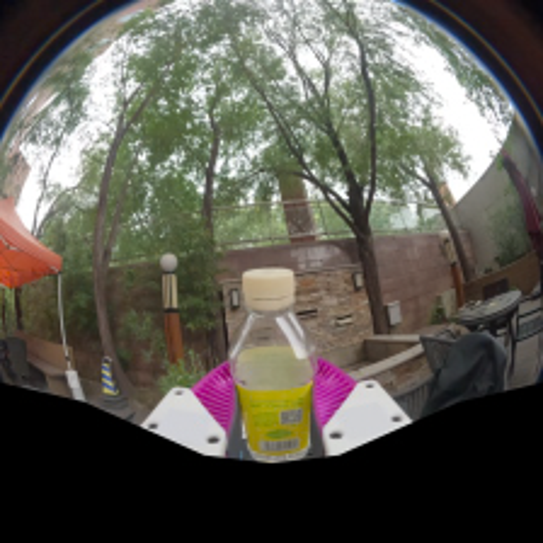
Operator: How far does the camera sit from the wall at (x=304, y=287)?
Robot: Somewhere near 11.6 ft.
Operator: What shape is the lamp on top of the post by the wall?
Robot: Round, like a ball
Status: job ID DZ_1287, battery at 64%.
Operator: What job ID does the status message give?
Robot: DZ_1287
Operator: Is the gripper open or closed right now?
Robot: Partly open, around a bottle
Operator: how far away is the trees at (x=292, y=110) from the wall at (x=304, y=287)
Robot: Estimated: 11.1 ft.
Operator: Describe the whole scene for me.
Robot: A clear bottle with a yellow-green label and a pale cap stands between the magenta and white parts of a gripper. Behind it is an outdoor patio with leafy trees, a stone and brick wall, and a lamp post. There is an orange canopy on the left and outdoor furniture on the right.
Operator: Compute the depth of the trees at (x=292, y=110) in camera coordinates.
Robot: Roughly 10.5 ft from the viewpoint.
